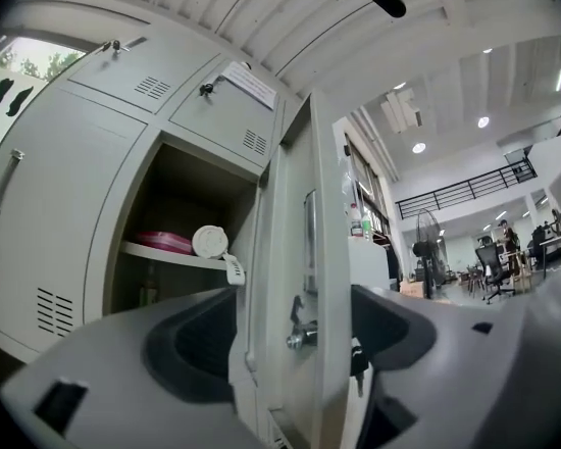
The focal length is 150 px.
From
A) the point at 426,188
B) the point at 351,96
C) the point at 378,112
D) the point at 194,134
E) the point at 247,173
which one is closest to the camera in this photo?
the point at 194,134

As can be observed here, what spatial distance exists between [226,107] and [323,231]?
0.44 meters

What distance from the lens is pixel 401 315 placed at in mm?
42

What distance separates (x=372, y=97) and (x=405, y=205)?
5.89 m

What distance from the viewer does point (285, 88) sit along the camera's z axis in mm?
1246

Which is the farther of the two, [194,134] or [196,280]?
[196,280]

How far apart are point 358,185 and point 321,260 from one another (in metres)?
3.57

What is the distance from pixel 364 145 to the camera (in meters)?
4.17

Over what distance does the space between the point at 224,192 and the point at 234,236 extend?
14.3 centimetres

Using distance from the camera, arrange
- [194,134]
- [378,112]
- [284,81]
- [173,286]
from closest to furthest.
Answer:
[194,134]
[173,286]
[284,81]
[378,112]

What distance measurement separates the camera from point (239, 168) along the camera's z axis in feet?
1.13

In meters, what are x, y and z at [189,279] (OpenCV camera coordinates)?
(-0.350, 0.210, 0.540)

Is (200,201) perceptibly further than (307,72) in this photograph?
No

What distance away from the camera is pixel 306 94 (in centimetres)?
134.4

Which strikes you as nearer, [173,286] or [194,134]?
[194,134]

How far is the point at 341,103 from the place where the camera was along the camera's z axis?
117.8 cm

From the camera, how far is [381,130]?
13.158ft

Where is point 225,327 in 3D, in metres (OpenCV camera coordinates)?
(-0.028, 0.052, 0.069)

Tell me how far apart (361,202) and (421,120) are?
3.98 m

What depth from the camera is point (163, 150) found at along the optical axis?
0.28 m

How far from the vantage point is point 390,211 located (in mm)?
4847

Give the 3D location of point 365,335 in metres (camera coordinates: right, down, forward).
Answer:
(0.041, 0.056, 0.061)

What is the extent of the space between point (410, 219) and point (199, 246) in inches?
273.23
